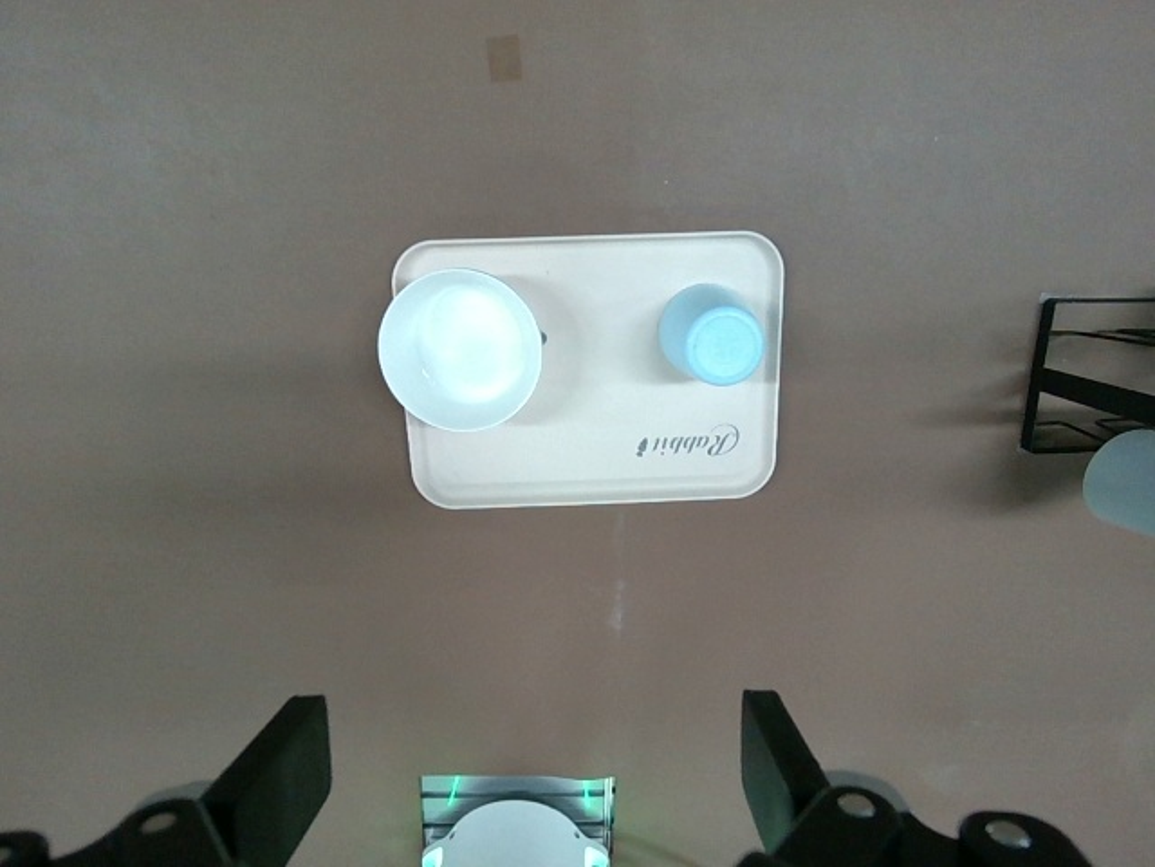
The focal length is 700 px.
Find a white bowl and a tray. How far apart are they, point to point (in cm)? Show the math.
White bowl: pixel (459, 349), depth: about 54.7 cm
Tray: pixel (596, 477), depth: about 60.0 cm
Gap in the image plane: about 14.9 cm
Depth gap = 60.0 - 54.7 = 5.3 cm
Distance = sqrt(gap in the image plane^2 + depth gap^2) = sqrt(14.9^2 + 5.3^2) = 15.8 cm
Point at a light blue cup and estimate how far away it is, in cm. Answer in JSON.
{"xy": [710, 336], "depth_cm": 47.7}
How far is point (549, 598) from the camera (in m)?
0.633
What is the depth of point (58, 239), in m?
0.539
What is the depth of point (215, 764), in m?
0.676
